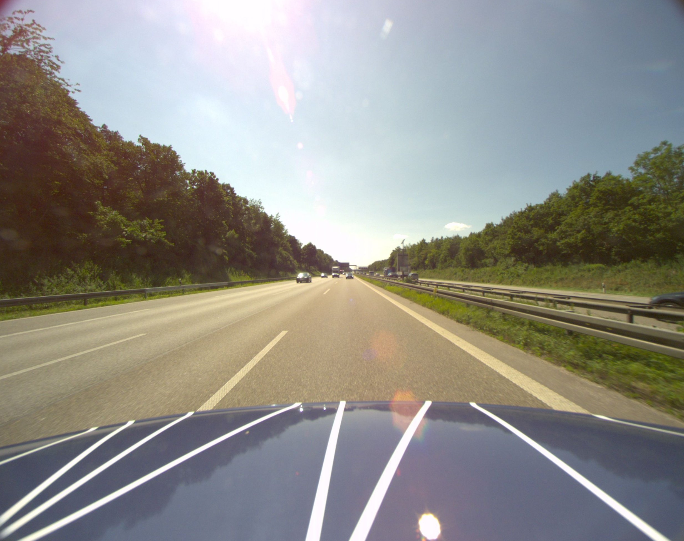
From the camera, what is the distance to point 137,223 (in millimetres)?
24684

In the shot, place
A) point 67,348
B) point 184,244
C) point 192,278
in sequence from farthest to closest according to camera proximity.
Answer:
point 184,244 > point 192,278 > point 67,348

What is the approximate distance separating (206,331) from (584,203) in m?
47.4

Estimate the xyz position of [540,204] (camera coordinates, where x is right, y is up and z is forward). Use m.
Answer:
(33.35, 10.95, 42.77)

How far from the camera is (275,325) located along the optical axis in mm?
8162

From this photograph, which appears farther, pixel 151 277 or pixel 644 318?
pixel 151 277

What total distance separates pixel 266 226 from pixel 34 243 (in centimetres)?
4762

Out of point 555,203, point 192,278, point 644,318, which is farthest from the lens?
point 555,203

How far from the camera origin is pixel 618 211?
33422 mm

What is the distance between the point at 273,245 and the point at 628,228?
65.4m

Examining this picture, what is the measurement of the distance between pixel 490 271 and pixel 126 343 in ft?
183

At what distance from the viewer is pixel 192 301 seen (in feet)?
52.9

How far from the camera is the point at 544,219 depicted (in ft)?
130

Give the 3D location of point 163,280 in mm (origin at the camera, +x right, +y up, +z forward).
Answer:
(-16879, -993, 23906)

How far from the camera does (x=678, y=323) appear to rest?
182 inches

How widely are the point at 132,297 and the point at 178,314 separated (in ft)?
39.6

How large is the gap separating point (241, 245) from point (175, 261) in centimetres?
1832

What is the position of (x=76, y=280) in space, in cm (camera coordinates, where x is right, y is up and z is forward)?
(-1783, -66, 1706)

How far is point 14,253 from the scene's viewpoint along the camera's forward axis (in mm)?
15817

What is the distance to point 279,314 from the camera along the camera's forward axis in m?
10.3

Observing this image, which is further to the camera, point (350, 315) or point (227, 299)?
point (227, 299)

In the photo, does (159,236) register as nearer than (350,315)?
No

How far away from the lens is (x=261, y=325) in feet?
26.6
